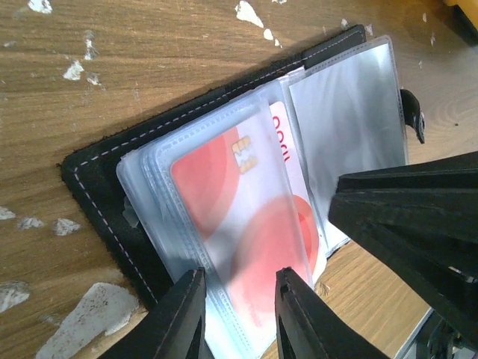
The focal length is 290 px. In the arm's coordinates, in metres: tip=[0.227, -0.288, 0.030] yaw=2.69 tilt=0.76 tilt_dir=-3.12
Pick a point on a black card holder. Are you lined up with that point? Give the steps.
Black card holder: at (88, 170)
Where the gripper would land if lowered vertically: (226, 280)
Error right in the picture ≈ -0.039 m
Error up in the picture ≈ 0.040 m
Picture right, in the arm's axes = (cos(yaw), sin(yaw)) = (cos(2.69), sin(2.69)) = (-0.900, 0.436)
Picture up, in the arm's axes = (-sin(yaw), cos(yaw)) = (-0.436, -0.900)
Move = error right · picture right + error up · picture up = -0.039 · (-0.900, 0.436) + 0.040 · (-0.436, -0.900) = (0.018, -0.053) m
Target = tip + move = (0.227, -0.288) + (0.018, -0.053) = (0.245, -0.341) m
Distance to move = √(0.018² + (-0.053)²) = 0.056 m
Lined up (within 0.02 m)? 0.056 ≥ 0.02, so no
